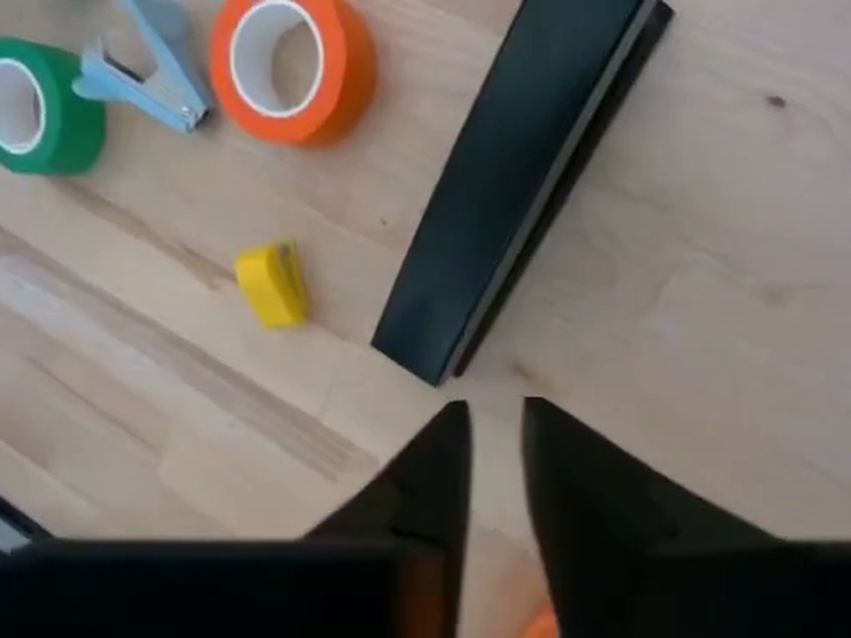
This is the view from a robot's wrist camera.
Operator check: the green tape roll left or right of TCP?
left

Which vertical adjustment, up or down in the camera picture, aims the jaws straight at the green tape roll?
up

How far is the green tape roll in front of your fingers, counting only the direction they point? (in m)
0.192

